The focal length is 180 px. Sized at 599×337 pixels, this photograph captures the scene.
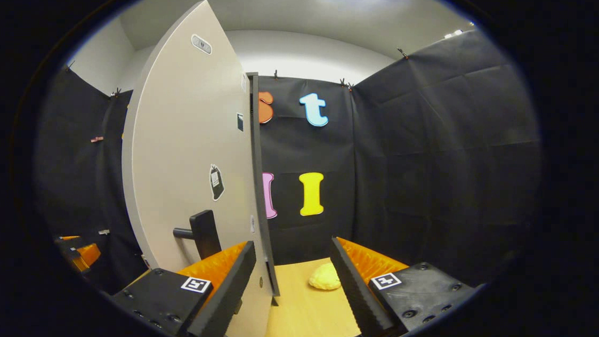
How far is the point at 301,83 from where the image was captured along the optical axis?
1.04m

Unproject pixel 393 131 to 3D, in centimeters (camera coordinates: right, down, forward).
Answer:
(48.8, -20.8, 76.7)

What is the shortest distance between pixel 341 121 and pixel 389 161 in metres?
0.47

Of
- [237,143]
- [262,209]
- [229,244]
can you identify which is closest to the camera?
[229,244]

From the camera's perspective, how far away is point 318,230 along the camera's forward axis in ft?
3.46

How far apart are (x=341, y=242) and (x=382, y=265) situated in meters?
0.05

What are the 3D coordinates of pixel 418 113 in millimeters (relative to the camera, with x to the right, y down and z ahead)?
(540, -273, 595)

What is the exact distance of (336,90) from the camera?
3.667 ft

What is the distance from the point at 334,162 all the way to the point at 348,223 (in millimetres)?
490

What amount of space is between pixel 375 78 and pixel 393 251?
1.12m

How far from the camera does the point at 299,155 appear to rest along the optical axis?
101.7 cm

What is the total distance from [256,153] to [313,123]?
0.72 meters

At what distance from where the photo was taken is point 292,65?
1120 millimetres

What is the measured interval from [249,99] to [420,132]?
702 millimetres

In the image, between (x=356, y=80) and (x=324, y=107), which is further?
(x=356, y=80)

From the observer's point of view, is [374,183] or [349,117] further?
[349,117]

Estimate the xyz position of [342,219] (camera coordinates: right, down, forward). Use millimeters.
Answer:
(295, 395, 1087)

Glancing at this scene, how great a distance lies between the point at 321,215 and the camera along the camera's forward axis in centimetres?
105.7

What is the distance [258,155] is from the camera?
40.2cm

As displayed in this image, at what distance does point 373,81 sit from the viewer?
2.722ft

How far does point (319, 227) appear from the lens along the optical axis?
3.464 feet

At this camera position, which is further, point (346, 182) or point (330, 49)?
point (330, 49)

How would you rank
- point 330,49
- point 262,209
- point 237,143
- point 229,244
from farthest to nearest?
point 330,49 → point 262,209 → point 237,143 → point 229,244
